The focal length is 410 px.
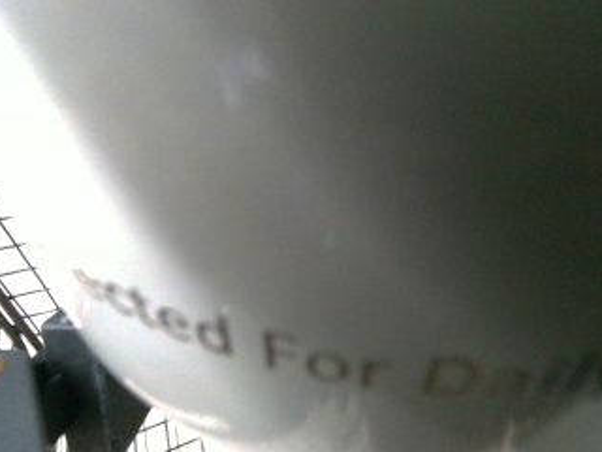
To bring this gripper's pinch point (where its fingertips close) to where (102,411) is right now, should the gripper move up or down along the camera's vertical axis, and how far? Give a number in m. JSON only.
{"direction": "down", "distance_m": 0.026}

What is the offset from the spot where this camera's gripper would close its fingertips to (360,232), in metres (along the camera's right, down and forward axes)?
(-0.010, -0.006, -0.069)

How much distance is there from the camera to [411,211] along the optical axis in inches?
1.60

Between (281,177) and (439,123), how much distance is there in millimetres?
16

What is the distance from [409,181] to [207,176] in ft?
0.068

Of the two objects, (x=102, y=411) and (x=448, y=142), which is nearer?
(x=448, y=142)

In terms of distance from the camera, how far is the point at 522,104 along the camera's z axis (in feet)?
0.121

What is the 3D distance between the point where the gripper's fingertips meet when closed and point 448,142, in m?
0.075

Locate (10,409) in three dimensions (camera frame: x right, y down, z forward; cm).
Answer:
(-4.0, 2.6, 5.9)

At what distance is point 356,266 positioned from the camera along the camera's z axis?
0.044m

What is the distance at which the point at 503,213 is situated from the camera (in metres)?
0.040

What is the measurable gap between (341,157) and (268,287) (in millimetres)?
17

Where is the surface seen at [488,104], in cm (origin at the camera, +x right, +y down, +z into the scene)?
(1.8, -1.1, 3.7)

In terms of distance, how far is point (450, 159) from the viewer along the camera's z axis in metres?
0.039

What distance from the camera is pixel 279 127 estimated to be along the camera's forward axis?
0.040 meters

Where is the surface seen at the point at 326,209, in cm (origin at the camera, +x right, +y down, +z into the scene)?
(0.3, -0.2, 4.2)

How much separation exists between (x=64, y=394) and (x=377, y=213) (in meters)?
0.066

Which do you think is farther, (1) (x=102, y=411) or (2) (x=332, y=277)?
(1) (x=102, y=411)

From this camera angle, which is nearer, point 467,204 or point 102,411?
point 467,204

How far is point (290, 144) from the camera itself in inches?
1.60

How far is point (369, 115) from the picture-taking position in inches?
1.53

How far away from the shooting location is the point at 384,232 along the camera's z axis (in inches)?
1.64
